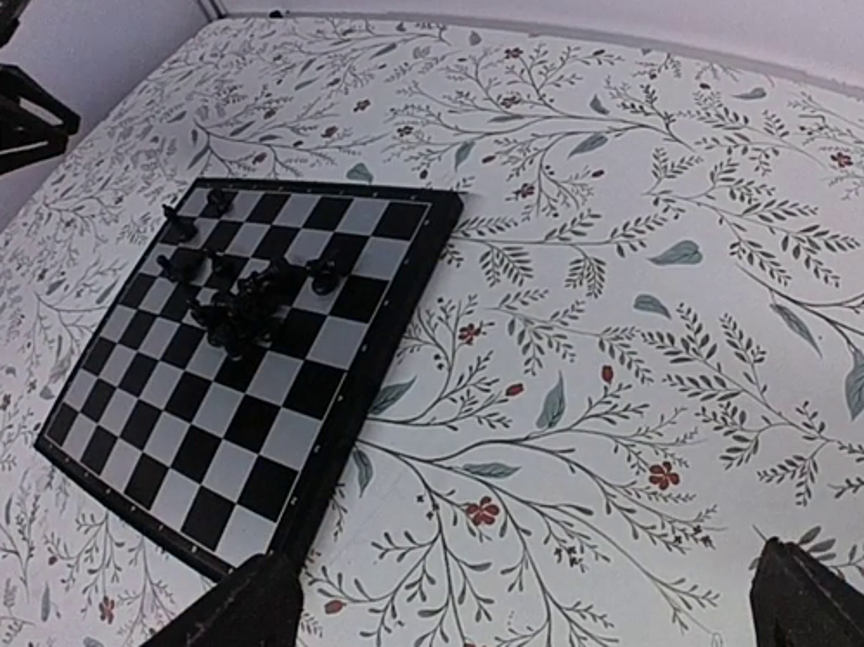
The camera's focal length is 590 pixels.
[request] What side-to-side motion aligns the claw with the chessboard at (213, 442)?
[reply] left 18.2 cm
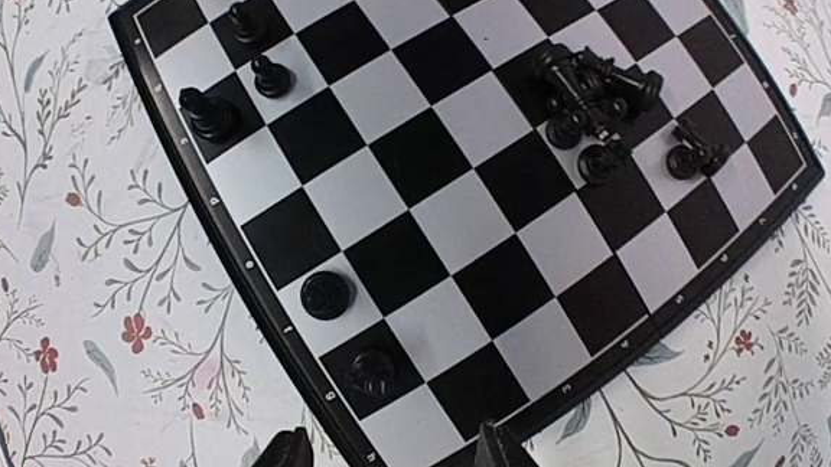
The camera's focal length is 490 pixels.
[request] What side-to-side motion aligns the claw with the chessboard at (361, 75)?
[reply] left 1.1 cm
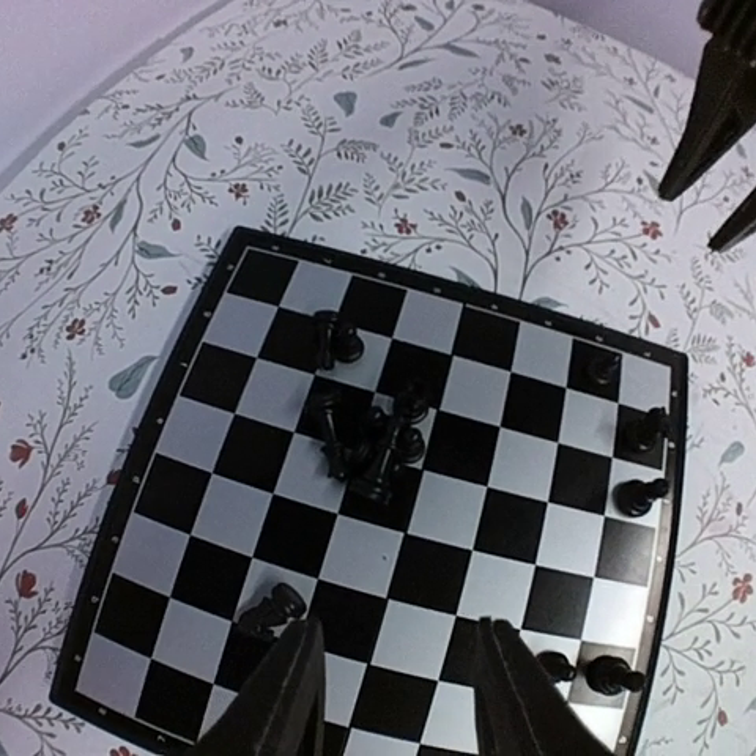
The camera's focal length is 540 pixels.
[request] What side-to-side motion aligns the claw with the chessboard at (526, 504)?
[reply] right 6.1 cm
